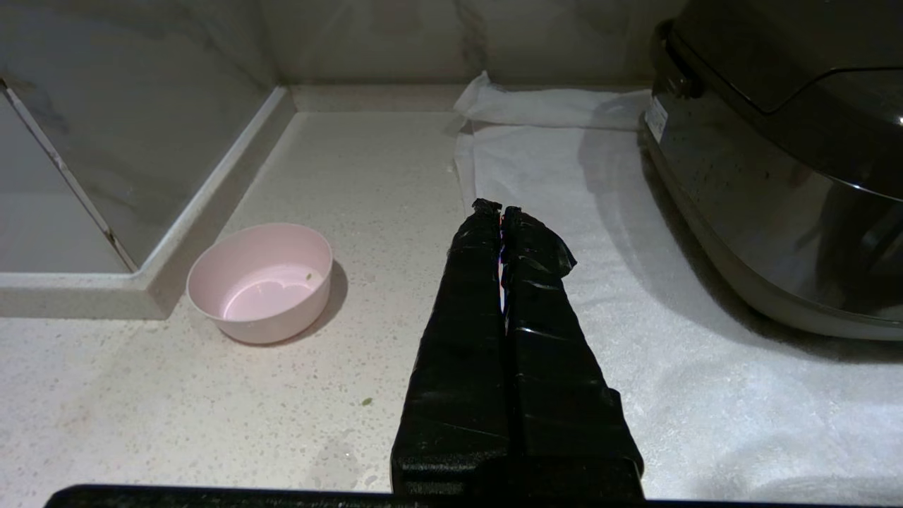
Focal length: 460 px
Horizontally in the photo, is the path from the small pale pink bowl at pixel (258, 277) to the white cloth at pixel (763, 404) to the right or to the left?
Right
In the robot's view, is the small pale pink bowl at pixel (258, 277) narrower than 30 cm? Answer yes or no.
Yes
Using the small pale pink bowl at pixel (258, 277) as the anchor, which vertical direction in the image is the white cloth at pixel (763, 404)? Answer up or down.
Down
